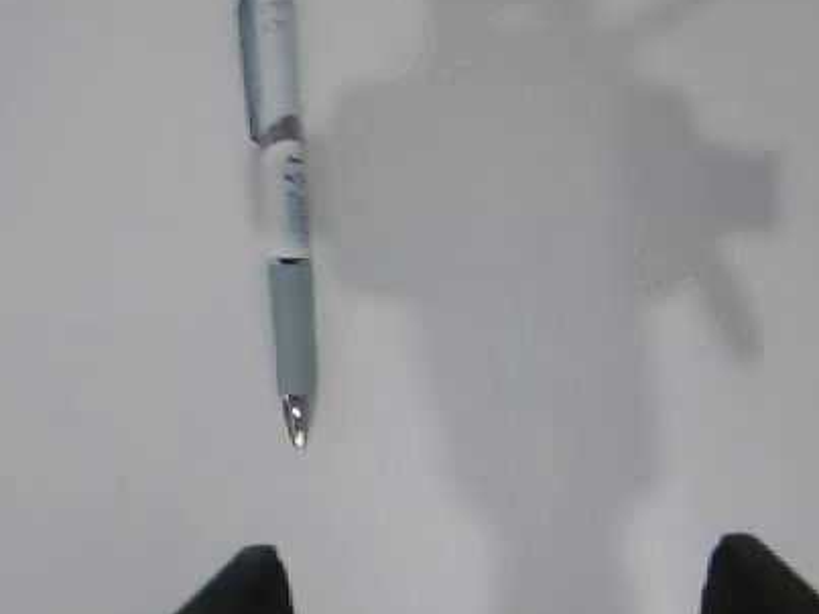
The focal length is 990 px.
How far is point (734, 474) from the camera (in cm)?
28.6
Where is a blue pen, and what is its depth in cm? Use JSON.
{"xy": [277, 200], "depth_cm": 28.1}
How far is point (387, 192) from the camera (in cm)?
28.6
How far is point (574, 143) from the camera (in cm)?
28.2
